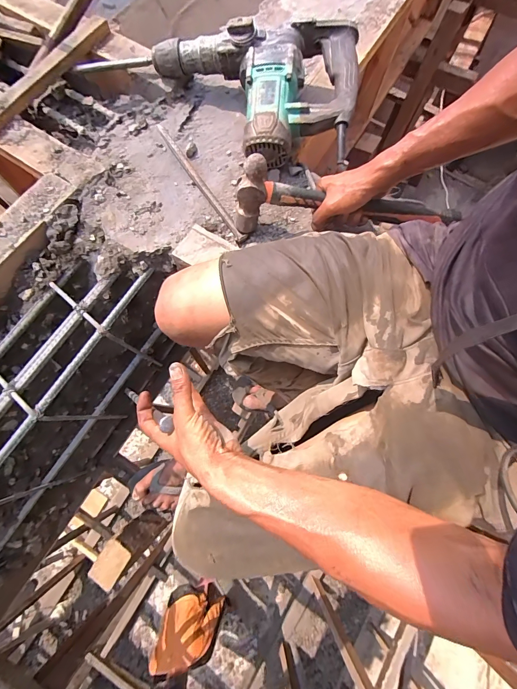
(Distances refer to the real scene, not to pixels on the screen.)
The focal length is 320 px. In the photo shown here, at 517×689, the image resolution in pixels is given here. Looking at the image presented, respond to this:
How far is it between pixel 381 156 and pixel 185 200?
31.8 cm

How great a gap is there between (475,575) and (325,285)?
0.292 m

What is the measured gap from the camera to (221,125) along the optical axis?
23.70 inches

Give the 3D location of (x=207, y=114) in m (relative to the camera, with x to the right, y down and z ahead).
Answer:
(-0.099, -0.448, 0.605)

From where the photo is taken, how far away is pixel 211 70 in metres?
0.567

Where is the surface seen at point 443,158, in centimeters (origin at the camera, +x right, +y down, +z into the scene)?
(23.5, -23.7, 40.2)

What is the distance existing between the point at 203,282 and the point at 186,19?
892 mm

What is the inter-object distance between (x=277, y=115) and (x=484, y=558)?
0.593 m

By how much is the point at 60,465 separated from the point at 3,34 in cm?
86.6

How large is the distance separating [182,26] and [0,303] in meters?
0.873

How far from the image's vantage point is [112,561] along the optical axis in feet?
1.852

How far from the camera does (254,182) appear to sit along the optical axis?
45.6cm

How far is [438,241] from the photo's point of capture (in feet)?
1.281

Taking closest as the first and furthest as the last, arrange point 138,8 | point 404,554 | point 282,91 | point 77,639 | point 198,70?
point 404,554 → point 282,91 → point 198,70 → point 138,8 → point 77,639

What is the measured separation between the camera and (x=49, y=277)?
0.536 meters

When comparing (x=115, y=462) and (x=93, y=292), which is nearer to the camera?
(x=93, y=292)

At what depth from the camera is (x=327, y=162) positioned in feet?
3.267

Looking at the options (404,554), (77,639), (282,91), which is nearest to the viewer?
(404,554)

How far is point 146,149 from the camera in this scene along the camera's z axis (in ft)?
1.890

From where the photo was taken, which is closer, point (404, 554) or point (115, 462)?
point (404, 554)

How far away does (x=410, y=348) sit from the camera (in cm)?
35.4

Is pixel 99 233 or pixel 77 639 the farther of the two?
pixel 77 639

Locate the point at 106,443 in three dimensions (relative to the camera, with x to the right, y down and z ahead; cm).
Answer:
(-36.4, 23.5, 79.2)
